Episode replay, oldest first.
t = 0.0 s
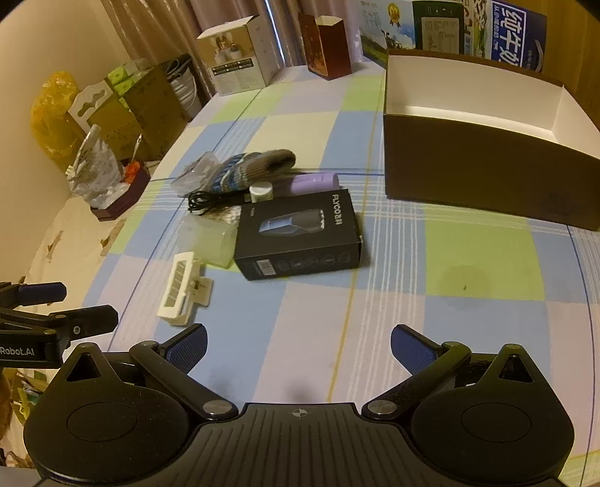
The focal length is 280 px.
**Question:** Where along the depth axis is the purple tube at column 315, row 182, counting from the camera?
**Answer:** Around 346 millimetres

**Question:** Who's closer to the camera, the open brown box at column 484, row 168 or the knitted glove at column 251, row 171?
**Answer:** The open brown box

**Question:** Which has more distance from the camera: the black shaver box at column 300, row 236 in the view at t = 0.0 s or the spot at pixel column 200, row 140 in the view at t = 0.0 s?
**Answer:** The spot at pixel column 200, row 140 in the view at t = 0.0 s

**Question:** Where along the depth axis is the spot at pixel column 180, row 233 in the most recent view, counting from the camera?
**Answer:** Around 338 millimetres

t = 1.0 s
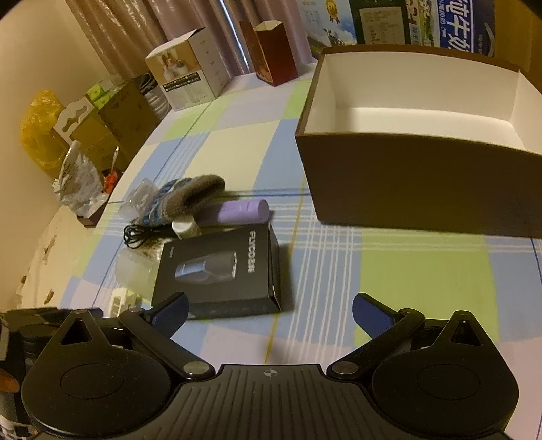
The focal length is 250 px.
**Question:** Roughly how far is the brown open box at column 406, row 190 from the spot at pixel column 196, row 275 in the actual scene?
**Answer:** Around 208 millimetres

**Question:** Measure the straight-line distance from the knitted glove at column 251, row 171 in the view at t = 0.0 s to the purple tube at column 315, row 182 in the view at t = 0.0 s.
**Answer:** Around 83 millimetres

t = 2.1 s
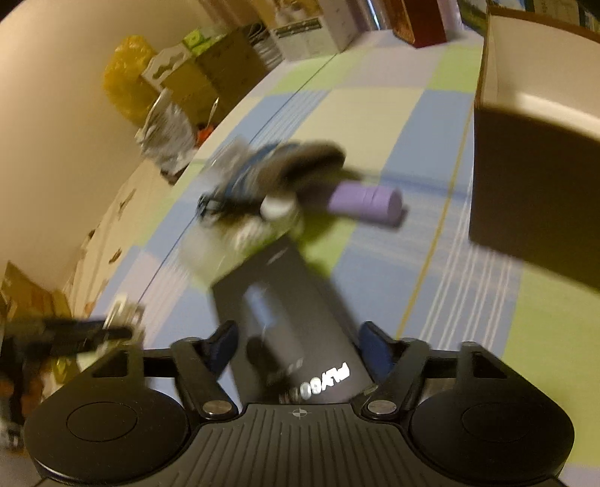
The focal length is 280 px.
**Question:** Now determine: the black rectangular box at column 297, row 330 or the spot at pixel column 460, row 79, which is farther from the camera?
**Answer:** The spot at pixel column 460, row 79

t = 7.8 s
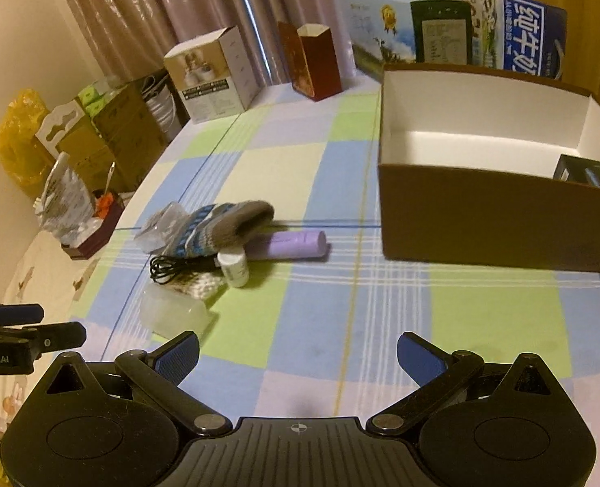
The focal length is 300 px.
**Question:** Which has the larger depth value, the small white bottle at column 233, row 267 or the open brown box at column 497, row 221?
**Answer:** The small white bottle

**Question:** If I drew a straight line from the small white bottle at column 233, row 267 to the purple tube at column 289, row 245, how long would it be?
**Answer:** Around 64 millimetres

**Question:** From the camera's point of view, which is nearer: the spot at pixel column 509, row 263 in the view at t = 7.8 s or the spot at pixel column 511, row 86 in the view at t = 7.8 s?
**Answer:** The spot at pixel column 509, row 263 in the view at t = 7.8 s

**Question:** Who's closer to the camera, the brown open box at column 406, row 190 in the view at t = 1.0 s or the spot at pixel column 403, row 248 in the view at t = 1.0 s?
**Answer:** The brown open box at column 406, row 190 in the view at t = 1.0 s

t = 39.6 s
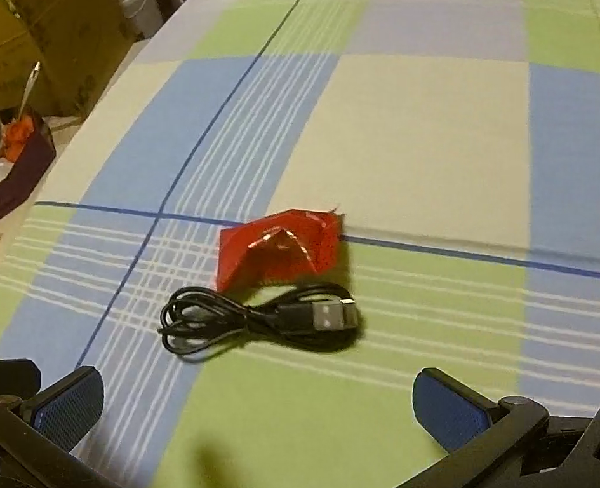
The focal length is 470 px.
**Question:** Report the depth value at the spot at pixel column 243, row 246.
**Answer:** Around 231 millimetres

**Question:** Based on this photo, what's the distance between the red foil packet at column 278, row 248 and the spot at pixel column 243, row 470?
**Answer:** Around 104 millimetres

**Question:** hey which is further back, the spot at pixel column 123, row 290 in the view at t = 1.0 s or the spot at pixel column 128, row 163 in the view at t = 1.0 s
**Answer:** The spot at pixel column 128, row 163 in the view at t = 1.0 s

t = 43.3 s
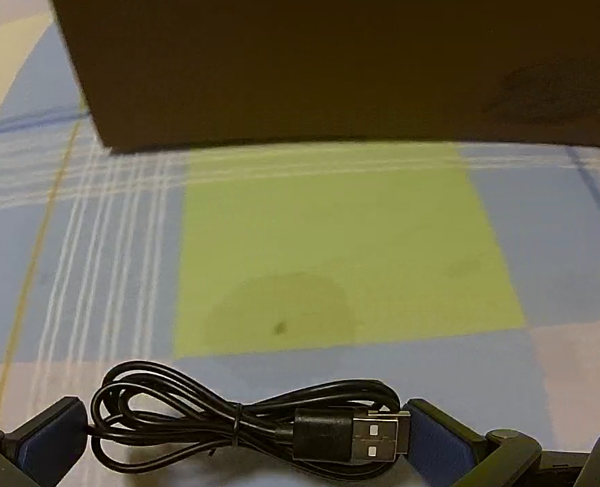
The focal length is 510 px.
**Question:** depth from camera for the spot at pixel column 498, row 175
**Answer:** Around 261 millimetres

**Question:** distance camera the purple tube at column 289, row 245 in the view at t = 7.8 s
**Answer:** Around 321 millimetres

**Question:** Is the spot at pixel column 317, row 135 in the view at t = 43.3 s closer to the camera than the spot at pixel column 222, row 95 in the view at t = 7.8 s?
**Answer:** Yes

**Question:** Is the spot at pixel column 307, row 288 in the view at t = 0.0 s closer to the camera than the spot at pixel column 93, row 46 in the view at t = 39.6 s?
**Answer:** Yes

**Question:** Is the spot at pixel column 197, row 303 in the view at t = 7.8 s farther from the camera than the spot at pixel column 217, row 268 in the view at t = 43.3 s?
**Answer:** Yes

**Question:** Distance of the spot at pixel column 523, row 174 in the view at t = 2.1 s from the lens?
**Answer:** Around 97 millimetres

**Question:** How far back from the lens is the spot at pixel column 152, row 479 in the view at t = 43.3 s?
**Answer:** Around 165 millimetres

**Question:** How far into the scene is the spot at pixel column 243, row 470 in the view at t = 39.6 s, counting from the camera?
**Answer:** Around 187 millimetres

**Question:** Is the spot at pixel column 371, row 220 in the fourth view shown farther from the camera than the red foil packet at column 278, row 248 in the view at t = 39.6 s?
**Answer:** Yes

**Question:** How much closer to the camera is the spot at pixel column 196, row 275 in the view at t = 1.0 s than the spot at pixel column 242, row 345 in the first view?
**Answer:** 40 millimetres

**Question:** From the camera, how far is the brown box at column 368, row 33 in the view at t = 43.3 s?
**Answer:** Around 222 millimetres

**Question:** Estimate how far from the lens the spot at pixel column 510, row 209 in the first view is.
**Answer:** Around 272 millimetres

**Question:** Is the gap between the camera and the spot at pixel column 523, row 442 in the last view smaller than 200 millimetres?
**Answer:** Yes

